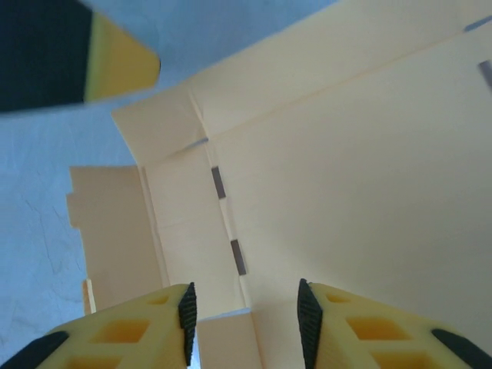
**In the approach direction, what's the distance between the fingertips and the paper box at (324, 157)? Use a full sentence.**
The forward offset of the paper box at (324, 157) from the gripper's fingertips along the approach axis is 9.6 centimeters.

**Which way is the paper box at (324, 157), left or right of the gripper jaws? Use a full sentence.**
To reach the paper box at (324, 157), the hand has to go right.

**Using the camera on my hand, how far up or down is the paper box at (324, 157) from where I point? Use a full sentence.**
In the wrist camera image, the vertical offset of the paper box at (324, 157) from the gripper's pointing line is 1.0 centimeters up.

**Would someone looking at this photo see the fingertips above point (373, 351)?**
Yes.

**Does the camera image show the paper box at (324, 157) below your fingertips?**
No.

